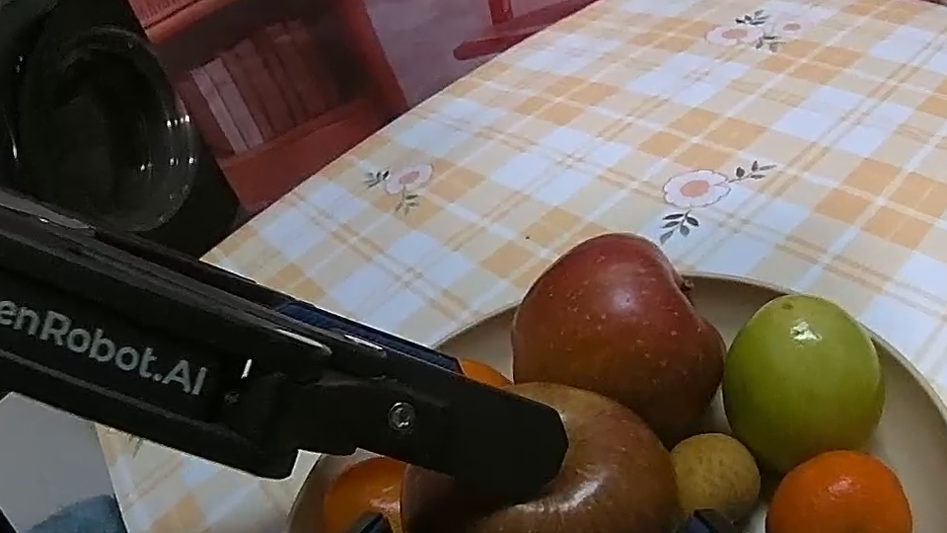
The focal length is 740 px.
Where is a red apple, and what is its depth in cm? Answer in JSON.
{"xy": [612, 324], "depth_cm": 19.1}
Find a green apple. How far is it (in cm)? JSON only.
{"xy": [804, 377], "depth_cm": 17.8}
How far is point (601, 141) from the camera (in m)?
0.375
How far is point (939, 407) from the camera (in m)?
0.176
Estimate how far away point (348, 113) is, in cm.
67.4
